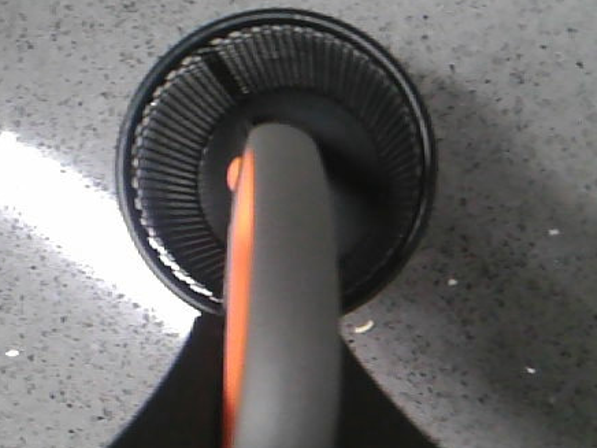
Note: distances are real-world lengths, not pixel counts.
how far away is point (171, 389) from point (501, 84)
Reply in plain English. Between point (501, 84) and point (171, 389), the distance is 22.9 centimeters.
I'd like the distance from the camera to point (171, 389). Reply in plain English. Point (171, 389) is at a depth of 8.8 centimeters.
Please tell me the depth of point (264, 377) as seen from the camera. Reply in plain English. The distance between the camera and point (264, 377) comes out to 6.9 centimeters.
Need the closer of point (248, 318) and point (501, 84) to the camera. Reply in plain English. Between point (501, 84) and point (248, 318), the nearer to the camera turns out to be point (248, 318).
Which of these two is further from the camera: point (327, 395), point (218, 287)? Reply in plain English. Of the pair point (327, 395) and point (218, 287), the one farther out is point (218, 287).
depth from camera for point (225, 236)
Reply in plain English. Judging by eye, point (225, 236) is 27.1 centimeters from the camera.
